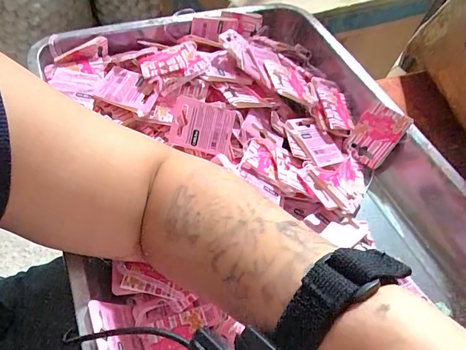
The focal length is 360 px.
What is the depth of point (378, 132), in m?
0.371
